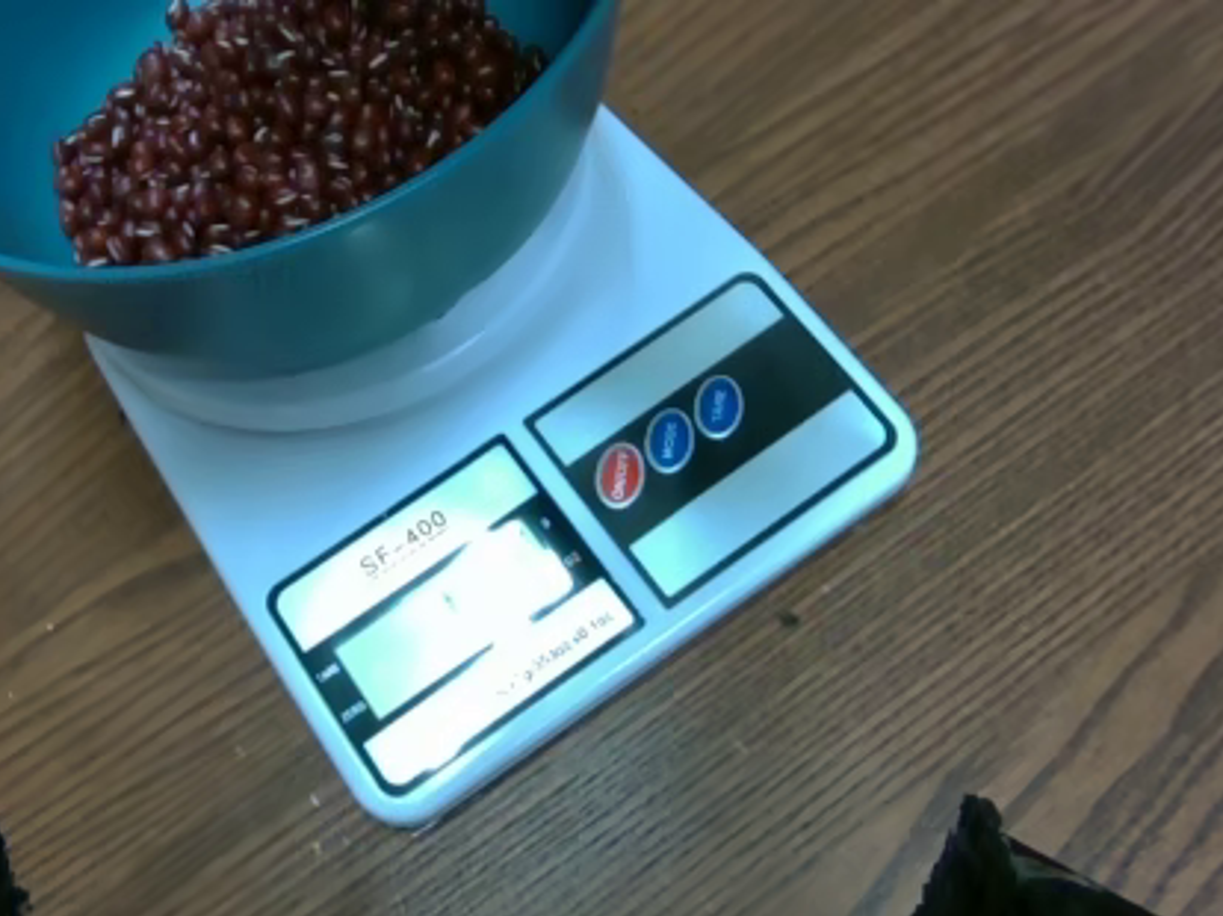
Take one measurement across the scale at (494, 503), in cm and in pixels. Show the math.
Physical size ≈ 15.2 cm
Opposite edges: (234, 596), (770, 267)
Size in the image = √((770 − 234)² + (596 − 267)²) = 629 px
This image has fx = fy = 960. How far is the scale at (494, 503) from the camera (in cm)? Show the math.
Depth = focal length × physical size ÷ size in the image = 960 × 15.2 ÷ 629 = 23.2 cm
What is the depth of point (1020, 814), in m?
0.201
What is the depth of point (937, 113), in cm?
27.1
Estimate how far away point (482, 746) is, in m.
0.208
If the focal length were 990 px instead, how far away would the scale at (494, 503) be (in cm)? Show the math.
Depth = focal length × physical size ÷ size in the image = 990 × 15.2 ÷ 629 = 23.9 cm
